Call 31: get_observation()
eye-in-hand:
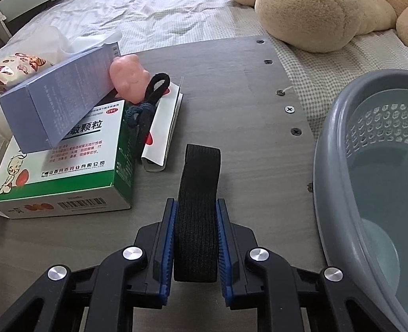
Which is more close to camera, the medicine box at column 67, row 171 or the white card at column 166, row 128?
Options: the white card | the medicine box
the medicine box
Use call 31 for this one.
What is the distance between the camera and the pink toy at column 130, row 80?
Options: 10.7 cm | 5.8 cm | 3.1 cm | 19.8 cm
19.8 cm
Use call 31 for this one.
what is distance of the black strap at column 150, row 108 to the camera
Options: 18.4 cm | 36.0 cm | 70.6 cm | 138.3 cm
18.4 cm
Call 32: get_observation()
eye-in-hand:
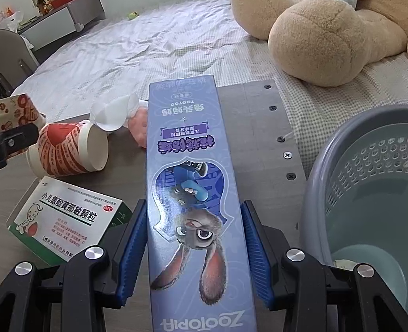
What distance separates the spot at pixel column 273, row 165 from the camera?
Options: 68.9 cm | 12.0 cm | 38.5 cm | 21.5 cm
21.5 cm
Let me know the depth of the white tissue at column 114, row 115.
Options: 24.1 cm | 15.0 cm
24.1 cm
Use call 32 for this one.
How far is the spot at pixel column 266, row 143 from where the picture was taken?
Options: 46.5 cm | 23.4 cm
23.4 cm
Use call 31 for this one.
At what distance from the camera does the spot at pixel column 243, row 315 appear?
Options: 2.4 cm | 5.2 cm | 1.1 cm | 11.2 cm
11.2 cm
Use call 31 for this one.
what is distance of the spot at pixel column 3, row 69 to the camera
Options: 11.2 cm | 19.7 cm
11.2 cm
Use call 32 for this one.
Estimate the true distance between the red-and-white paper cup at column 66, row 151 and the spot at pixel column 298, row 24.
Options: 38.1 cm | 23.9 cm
38.1 cm
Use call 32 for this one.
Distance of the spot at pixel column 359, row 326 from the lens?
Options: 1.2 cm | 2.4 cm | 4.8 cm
4.8 cm
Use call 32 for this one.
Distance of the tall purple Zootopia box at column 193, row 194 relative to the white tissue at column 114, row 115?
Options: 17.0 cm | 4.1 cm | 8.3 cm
17.0 cm
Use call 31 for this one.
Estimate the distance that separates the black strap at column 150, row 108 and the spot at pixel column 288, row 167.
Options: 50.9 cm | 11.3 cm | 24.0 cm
11.3 cm
